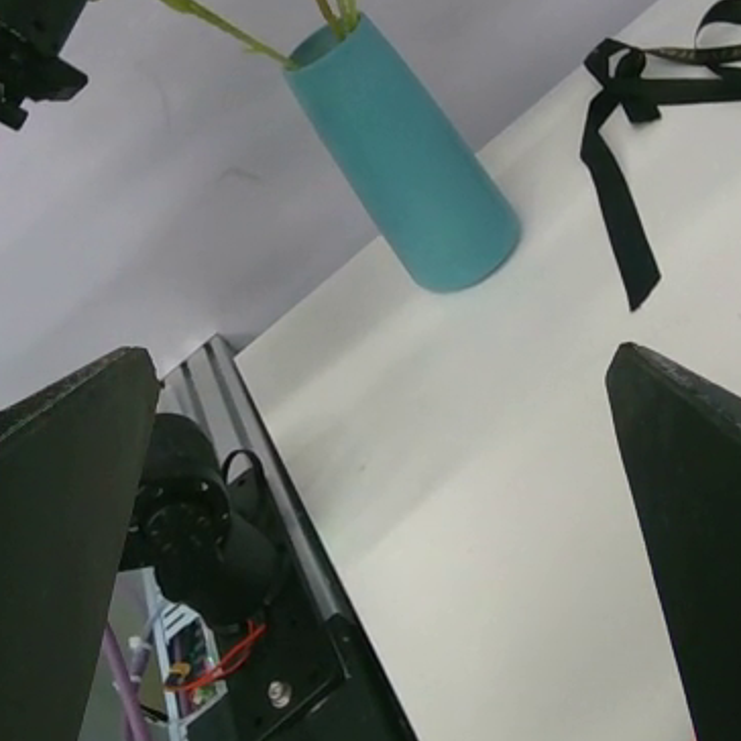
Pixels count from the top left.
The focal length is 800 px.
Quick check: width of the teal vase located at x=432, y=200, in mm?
It measures about 83 millimeters.
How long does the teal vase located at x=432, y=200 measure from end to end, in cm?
I make the teal vase located at x=432, y=200 about 22.1 centimeters.
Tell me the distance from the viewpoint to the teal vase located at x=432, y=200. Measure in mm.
It's about 581 millimeters away.
